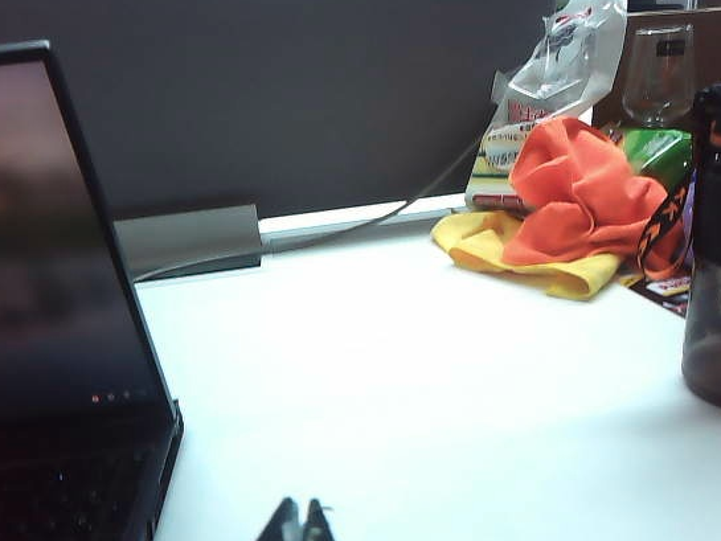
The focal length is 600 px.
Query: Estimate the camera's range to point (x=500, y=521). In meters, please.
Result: Estimated at 0.323 meters.
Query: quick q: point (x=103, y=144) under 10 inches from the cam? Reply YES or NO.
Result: NO.
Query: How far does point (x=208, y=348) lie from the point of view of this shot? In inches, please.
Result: Roughly 21.2 inches.
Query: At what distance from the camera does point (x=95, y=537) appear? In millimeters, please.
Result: The depth is 313 millimeters.
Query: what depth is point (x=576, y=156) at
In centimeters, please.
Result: Somewhere near 64.7 centimeters.
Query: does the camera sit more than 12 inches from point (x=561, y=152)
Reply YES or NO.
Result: YES.
